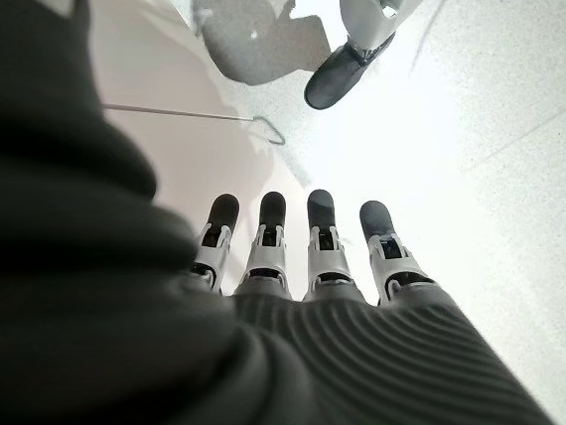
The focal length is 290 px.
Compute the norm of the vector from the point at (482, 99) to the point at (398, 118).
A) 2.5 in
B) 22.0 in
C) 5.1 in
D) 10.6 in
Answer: C)
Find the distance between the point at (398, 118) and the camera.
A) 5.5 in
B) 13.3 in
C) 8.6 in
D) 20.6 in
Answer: D)
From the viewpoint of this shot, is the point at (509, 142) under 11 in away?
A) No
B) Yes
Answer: A)
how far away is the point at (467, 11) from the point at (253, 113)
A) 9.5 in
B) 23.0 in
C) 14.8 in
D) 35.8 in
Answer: C)
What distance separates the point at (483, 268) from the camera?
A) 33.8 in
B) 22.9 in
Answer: B)
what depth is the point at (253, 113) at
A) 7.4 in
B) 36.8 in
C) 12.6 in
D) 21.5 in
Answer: D)
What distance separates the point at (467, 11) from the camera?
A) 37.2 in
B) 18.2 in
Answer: B)
